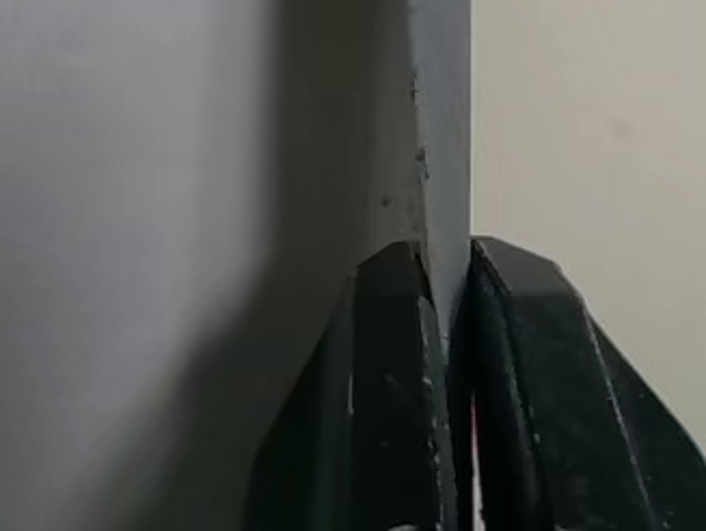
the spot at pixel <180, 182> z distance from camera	10.4 centimetres.
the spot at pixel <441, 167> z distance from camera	8.7 centimetres.
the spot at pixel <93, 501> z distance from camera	9.2 centimetres.
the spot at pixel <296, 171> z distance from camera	10.9 centimetres.
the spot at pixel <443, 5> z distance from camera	9.3 centimetres.
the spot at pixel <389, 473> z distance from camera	6.4 centimetres.
